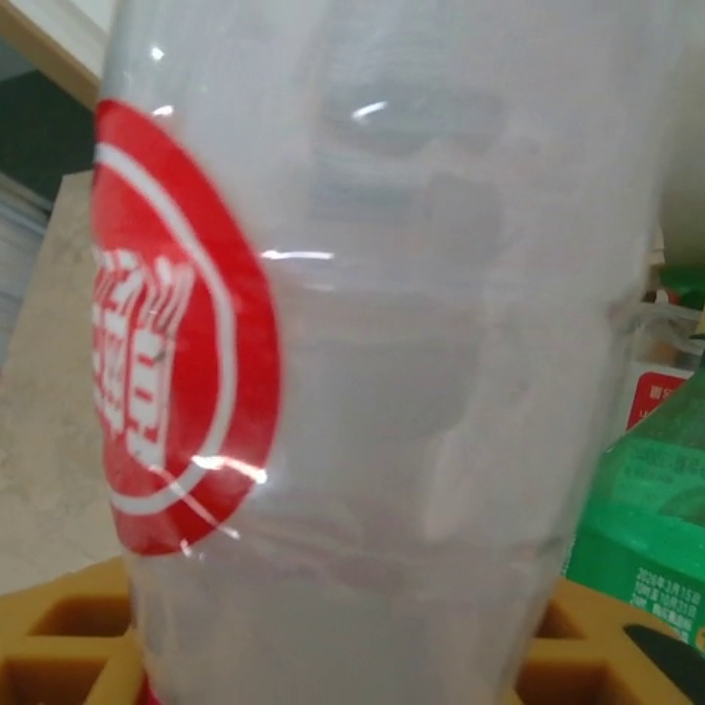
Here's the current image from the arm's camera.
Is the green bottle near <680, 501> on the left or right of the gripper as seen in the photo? right
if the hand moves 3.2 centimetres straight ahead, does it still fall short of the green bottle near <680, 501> no
